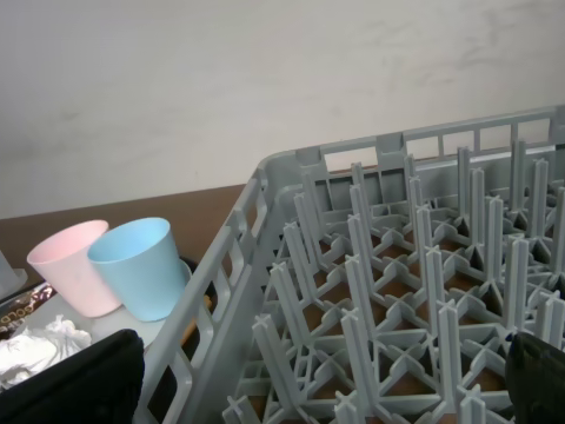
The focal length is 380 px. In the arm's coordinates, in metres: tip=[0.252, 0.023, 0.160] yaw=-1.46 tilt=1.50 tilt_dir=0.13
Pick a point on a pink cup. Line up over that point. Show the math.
Pink cup: pixel (92, 293)
Spot straight below the gripper: below the image
Error right in the image: about -0.269 m
Error up in the image: about 0.230 m
Image right, in the arm's axes = (cos(yaw), sin(yaw)) = (cos(-1.46), sin(-1.46)) = (0.111, -0.994)
Image up, in the arm's axes = (-sin(yaw), cos(yaw)) = (0.994, 0.111)
Move = error right * image right + error up * image up = -0.269 * (0.111, -0.994) + 0.230 * (0.994, 0.111) = (0.199, 0.293) m
New position = tip + move = (0.252, 0.023) + (0.199, 0.293) = (0.451, 0.316) m
Distance to move = sqrt(0.199^2 + 0.293^2) = 0.354 m
Lined up before the move (within 0.02 m)? 0.354 >= 0.02, so no
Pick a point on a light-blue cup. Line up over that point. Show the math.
Light-blue cup: pixel (133, 257)
Spot straight below the gripper: below the image
Error right in the image: about -0.187 m
Error up in the image: about 0.203 m
Image right, in the arm's axes = (cos(yaw), sin(yaw)) = (cos(-1.46), sin(-1.46)) = (0.111, -0.994)
Image up, in the arm's axes = (-sin(yaw), cos(yaw)) = (0.994, 0.111)
Move = error right * image right + error up * image up = -0.187 * (0.111, -0.994) + 0.203 * (0.994, 0.111) = (0.181, 0.208) m
New position = tip + move = (0.252, 0.023) + (0.181, 0.208) = (0.433, 0.231) m
Distance to move = sqrt(0.181^2 + 0.208^2) = 0.276 m
Lined up before the move (within 0.02 m)? 0.276 >= 0.02, so no
